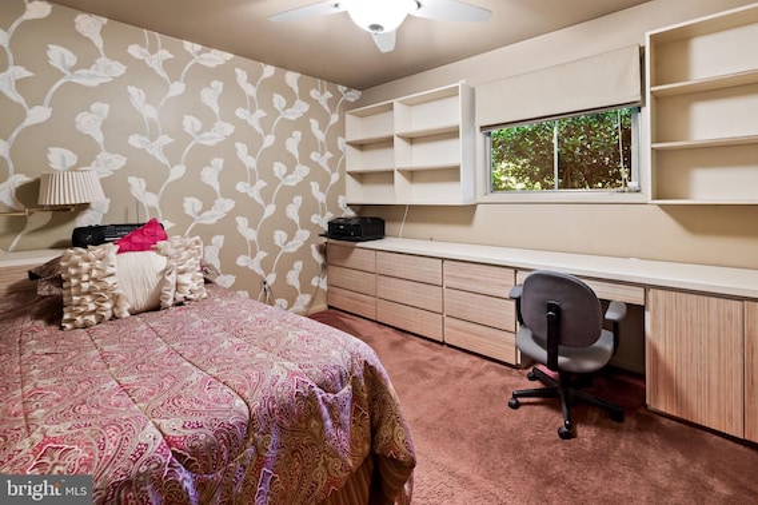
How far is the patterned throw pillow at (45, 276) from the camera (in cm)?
175.3
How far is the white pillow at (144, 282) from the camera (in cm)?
180.4
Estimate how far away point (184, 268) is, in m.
1.946
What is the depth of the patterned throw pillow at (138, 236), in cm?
196.8
